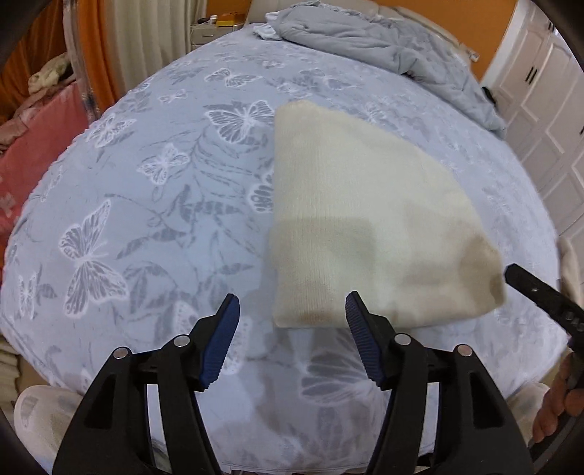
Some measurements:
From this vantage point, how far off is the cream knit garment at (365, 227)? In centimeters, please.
around 16.3 cm

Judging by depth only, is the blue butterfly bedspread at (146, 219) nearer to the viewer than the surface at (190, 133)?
yes

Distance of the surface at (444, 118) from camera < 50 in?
yes

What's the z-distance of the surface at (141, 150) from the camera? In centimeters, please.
around 24.8 cm

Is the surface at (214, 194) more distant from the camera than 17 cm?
yes

